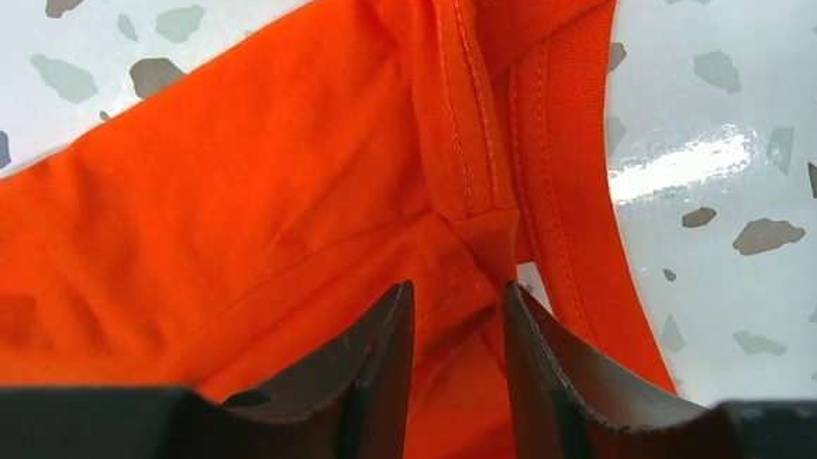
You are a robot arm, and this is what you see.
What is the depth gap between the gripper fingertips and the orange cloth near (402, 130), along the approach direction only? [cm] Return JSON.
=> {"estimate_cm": 5}
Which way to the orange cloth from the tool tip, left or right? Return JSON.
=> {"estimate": "left"}
